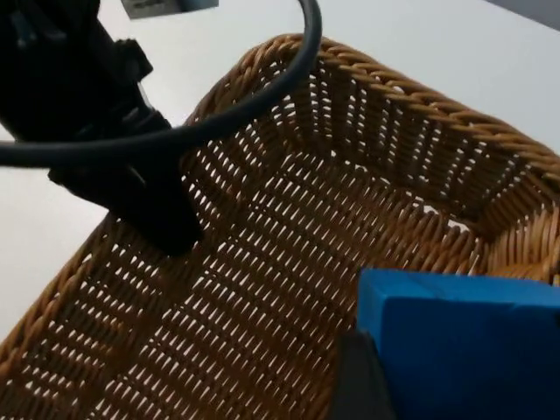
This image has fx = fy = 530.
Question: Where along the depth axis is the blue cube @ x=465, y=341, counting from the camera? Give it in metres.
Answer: Around 0.105 m.

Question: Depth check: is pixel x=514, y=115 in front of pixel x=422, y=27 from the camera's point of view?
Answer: Yes.

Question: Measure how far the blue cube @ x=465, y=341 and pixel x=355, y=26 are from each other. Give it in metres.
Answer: Around 0.522 m.

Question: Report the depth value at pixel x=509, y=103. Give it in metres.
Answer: Around 0.485 m.

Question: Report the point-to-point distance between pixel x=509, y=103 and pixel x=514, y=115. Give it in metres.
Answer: Around 0.014 m.

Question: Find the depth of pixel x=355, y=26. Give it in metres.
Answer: Around 0.569 m.

